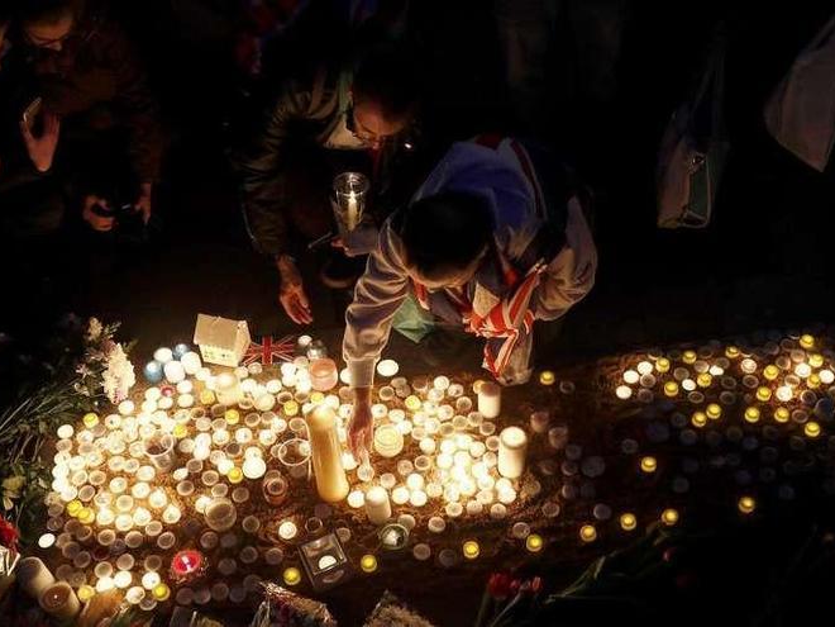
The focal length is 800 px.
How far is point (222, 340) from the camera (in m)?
3.779
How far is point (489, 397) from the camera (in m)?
3.652
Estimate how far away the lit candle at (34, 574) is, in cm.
300.8
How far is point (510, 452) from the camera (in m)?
3.414
